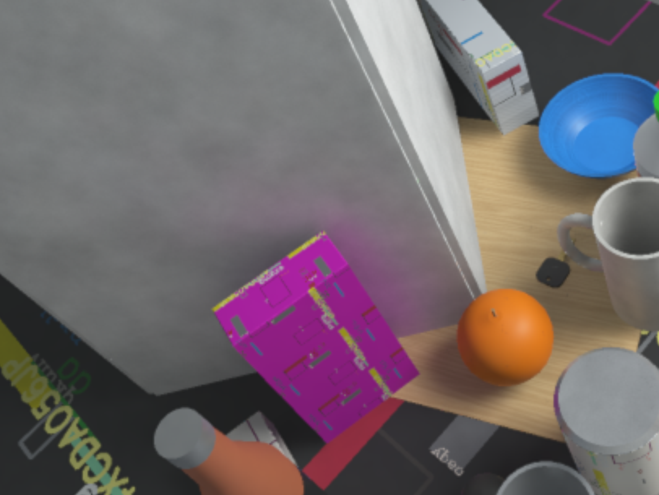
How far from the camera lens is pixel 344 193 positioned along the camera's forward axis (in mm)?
633

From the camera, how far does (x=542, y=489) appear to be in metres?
0.64

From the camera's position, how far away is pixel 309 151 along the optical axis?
1.956ft

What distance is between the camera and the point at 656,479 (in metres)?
0.62

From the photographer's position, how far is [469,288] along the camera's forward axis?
74.6 cm

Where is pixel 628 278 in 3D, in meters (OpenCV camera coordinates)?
(0.218, 0.023, 0.659)

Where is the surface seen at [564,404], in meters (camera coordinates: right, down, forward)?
(0.153, 0.103, 0.597)

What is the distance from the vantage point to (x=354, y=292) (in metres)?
0.66

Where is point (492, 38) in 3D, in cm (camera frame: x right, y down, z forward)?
(14.9, -19.1, 82.4)

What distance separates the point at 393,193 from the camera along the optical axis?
63.6cm

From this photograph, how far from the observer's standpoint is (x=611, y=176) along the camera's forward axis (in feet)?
2.52

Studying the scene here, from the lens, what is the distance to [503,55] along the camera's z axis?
807 mm
